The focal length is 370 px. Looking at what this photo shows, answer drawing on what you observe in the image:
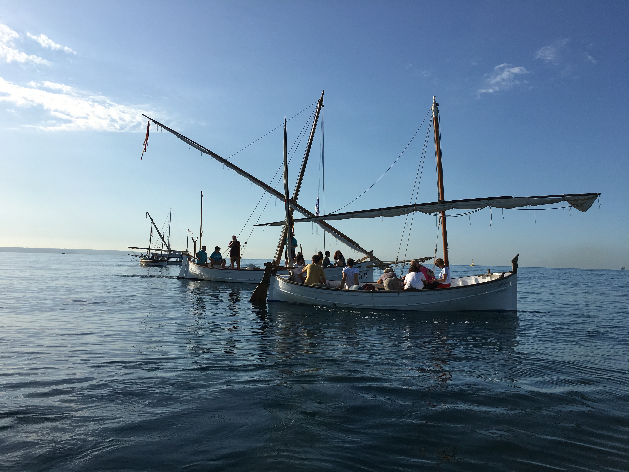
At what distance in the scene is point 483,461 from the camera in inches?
140

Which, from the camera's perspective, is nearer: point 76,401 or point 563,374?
point 76,401

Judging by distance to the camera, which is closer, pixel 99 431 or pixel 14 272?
pixel 99 431

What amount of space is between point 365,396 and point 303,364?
1.91 m

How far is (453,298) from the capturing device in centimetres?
1416

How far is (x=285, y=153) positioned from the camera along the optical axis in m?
20.4

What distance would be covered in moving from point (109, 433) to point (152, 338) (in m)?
5.46

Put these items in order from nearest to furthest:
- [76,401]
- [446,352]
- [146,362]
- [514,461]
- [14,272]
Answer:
[514,461]
[76,401]
[146,362]
[446,352]
[14,272]

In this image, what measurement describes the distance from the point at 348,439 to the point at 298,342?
513cm

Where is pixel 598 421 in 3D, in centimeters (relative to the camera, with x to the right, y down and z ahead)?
(361, 237, 466)

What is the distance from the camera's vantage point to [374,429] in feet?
13.8

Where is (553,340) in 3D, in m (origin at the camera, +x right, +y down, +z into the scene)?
(6.75, 2.96, 10.34)

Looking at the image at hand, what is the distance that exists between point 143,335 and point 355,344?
537 centimetres

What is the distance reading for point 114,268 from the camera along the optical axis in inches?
2482

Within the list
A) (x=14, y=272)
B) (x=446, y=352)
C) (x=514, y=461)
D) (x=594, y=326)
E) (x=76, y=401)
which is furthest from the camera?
(x=14, y=272)

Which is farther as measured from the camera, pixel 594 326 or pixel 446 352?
pixel 594 326

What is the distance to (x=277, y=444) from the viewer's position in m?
3.77

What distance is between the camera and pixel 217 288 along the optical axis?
84.8 ft

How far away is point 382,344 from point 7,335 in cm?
936

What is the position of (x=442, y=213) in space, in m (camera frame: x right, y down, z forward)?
(6.52, -1.17, 18.72)

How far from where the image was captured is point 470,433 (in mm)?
4148

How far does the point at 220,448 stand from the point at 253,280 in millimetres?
26324

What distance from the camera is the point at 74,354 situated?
7.25 meters
